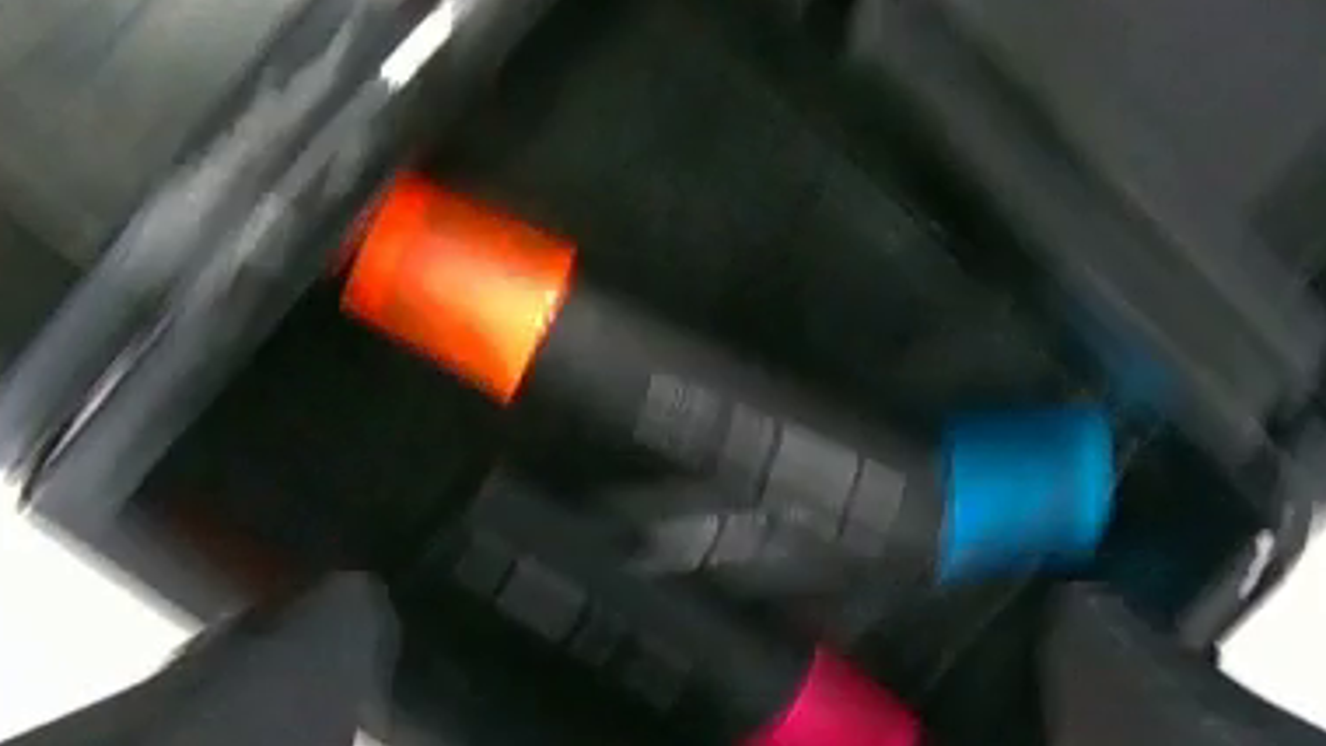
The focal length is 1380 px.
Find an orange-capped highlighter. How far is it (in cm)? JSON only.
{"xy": [456, 278], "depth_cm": 22.2}
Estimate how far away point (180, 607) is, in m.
0.17
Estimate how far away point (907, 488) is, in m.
0.25
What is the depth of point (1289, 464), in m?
0.20
